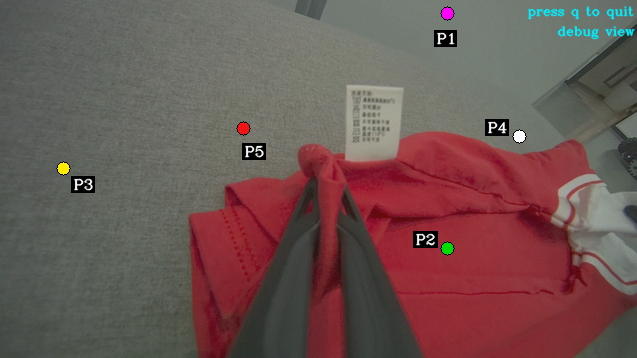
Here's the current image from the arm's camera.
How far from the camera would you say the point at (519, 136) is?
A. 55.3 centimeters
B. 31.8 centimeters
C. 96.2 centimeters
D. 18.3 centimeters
B. 31.8 centimeters
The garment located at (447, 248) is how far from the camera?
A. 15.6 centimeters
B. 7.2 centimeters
A. 15.6 centimeters
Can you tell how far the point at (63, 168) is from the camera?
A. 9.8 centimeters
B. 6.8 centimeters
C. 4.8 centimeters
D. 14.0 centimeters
A. 9.8 centimeters
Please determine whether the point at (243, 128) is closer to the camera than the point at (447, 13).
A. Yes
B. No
A. Yes
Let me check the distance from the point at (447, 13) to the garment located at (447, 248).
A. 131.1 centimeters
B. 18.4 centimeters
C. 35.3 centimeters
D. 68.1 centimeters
D. 68.1 centimeters
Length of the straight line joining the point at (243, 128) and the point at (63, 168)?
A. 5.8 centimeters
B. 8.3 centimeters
B. 8.3 centimeters
